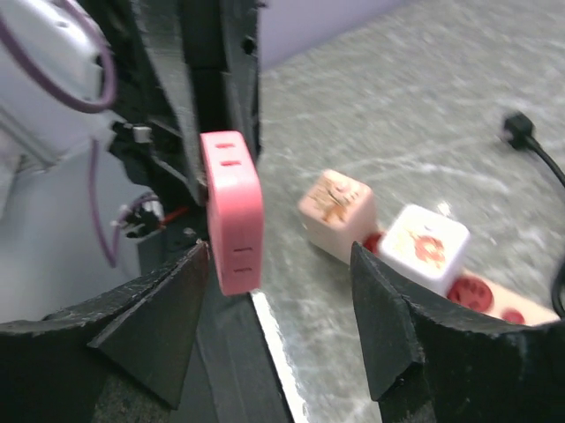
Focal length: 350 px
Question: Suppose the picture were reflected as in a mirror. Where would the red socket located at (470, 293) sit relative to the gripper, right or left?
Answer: Left.

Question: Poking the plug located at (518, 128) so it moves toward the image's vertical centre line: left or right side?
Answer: Right.

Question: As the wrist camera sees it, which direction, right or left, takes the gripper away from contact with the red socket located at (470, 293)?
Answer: Left.

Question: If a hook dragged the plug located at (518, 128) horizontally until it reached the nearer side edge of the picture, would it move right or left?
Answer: Right.

